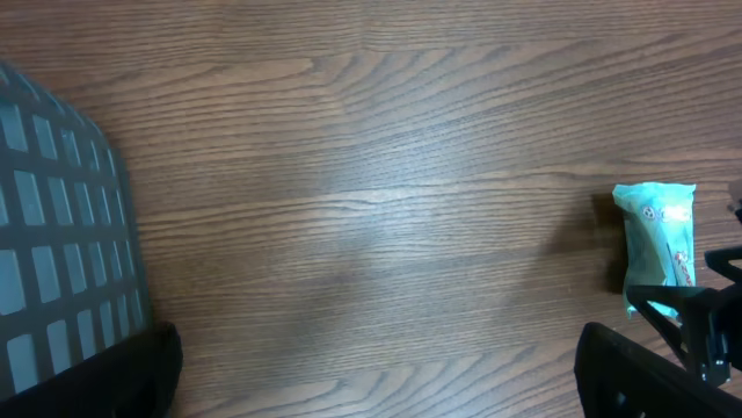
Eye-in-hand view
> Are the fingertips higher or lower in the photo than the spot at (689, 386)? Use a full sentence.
The fingertips are higher in the photo.
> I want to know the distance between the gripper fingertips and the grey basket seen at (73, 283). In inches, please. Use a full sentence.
The distance from the fingertips to the grey basket is 7.4in.
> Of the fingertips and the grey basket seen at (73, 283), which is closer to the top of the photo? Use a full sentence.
The grey basket seen at (73, 283) is nearer the top of the photo than the fingertips.
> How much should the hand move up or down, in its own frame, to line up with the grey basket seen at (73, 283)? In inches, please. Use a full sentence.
The TCP, moving up or down in the tool frame to center on the grey basket seen at (73, 283), needs to go 2.0in down.
